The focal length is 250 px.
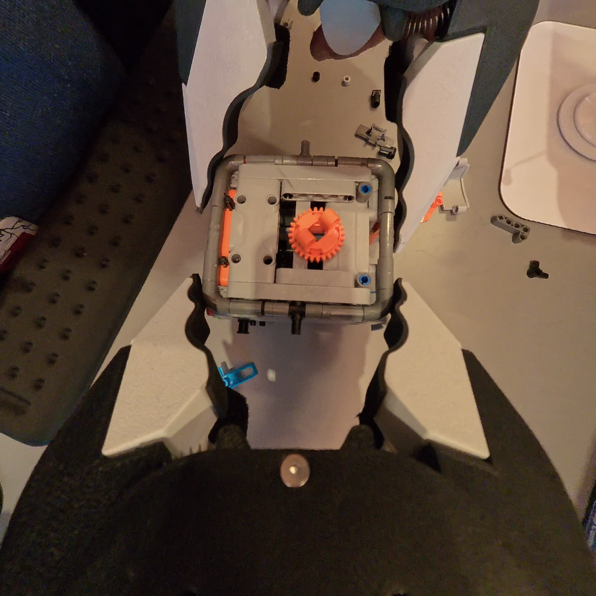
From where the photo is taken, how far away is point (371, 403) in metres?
0.207

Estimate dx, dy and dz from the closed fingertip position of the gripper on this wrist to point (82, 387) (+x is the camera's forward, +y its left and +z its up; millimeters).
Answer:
(57, 181, -90)

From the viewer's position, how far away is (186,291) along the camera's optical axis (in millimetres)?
111

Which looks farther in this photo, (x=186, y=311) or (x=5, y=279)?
(x=5, y=279)

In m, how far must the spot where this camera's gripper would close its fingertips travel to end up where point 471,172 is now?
0.219

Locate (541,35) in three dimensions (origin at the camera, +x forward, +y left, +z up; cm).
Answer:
(26.1, -25.4, 27.4)

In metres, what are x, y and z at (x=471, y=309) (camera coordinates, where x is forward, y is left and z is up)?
(0.223, -0.154, -0.010)

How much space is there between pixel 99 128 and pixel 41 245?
0.389 ft

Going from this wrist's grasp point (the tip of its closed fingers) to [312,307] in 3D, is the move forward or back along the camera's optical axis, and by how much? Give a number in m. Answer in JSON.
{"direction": "back", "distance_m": 0.034}

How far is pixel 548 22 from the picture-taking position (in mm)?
264

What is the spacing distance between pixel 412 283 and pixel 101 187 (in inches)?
11.49

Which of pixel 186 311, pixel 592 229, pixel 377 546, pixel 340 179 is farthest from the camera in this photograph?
pixel 592 229

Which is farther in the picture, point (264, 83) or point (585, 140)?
point (585, 140)

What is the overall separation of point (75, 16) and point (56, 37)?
0.023 metres

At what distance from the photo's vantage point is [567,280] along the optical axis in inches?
8.86

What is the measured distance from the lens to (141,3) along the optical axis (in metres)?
0.230

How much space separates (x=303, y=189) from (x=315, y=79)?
22.2 cm

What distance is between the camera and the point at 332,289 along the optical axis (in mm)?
116

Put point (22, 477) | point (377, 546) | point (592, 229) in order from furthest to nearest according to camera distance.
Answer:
1. point (592, 229)
2. point (22, 477)
3. point (377, 546)

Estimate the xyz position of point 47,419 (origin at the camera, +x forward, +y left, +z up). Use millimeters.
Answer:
(197, 197, -96)

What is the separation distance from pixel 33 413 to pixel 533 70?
0.553 m

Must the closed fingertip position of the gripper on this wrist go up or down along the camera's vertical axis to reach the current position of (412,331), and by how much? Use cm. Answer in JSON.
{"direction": "down", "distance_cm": 2.7}

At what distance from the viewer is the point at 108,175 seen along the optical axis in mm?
225

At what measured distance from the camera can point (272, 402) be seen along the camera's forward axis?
0.699 ft

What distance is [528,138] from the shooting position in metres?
0.244

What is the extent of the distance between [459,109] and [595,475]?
296mm

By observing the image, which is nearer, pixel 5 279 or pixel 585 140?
pixel 5 279
